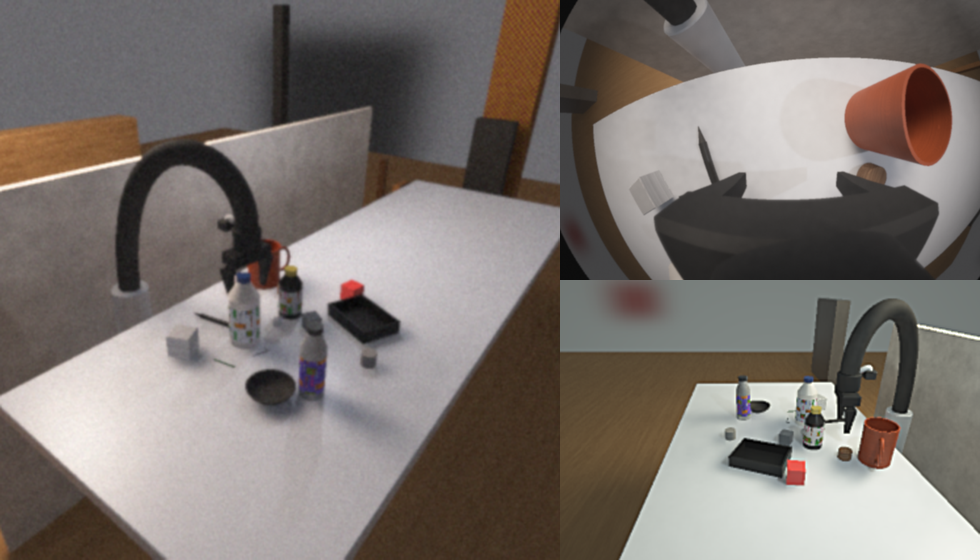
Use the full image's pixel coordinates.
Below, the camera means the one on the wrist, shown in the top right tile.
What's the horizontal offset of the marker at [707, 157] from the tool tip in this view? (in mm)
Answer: 104 millimeters to the left.
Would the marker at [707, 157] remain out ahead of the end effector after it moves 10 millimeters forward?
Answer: Yes.
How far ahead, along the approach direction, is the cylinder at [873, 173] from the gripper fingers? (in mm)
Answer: 16 millimeters.
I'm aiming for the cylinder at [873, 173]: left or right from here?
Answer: Right.
